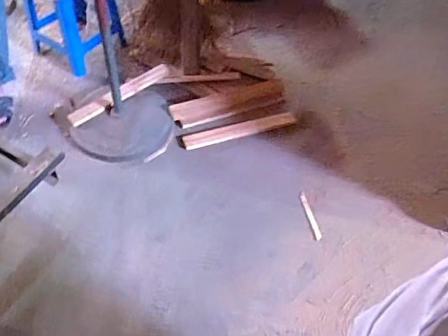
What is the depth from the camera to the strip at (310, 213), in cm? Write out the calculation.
Opposite edges: (301, 192), (319, 241)
Real size across the view ≈ 19.9 cm
Size in pixels = √((319 - 301)² + (241 - 192)²) = 52 px
Focal length ≈ 400 px
Depth = focal length × real size / size in pixels = 400 × 19.9 / 52 = 153.1 cm
